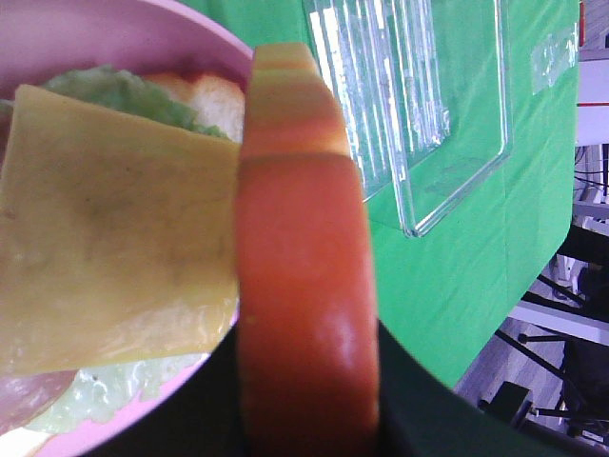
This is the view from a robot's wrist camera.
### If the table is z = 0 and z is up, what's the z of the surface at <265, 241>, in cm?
13.1 centimeters

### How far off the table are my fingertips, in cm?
9.8 centimeters

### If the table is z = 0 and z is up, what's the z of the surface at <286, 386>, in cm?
13.5 centimeters

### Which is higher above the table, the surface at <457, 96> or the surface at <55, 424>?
the surface at <55, 424>

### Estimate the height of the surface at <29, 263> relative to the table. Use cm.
3.2 centimeters

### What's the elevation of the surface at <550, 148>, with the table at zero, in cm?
0.0 centimeters

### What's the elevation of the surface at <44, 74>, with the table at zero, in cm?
1.7 centimeters

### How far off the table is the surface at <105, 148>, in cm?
3.4 centimeters

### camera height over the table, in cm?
17.7 centimeters

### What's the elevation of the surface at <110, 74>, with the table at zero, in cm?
2.6 centimeters

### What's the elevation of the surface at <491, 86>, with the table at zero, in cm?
3.5 centimeters

